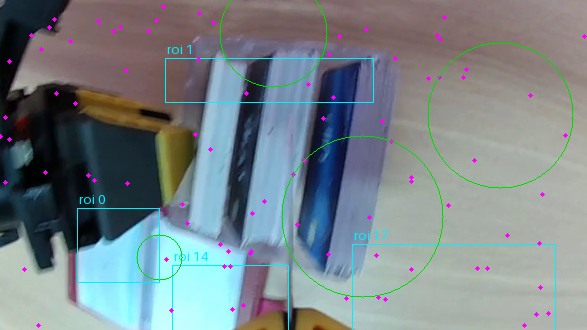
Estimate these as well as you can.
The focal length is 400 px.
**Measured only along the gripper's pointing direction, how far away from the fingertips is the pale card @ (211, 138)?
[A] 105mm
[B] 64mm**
[A] 105mm

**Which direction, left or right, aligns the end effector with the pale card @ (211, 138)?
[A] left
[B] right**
[A] left

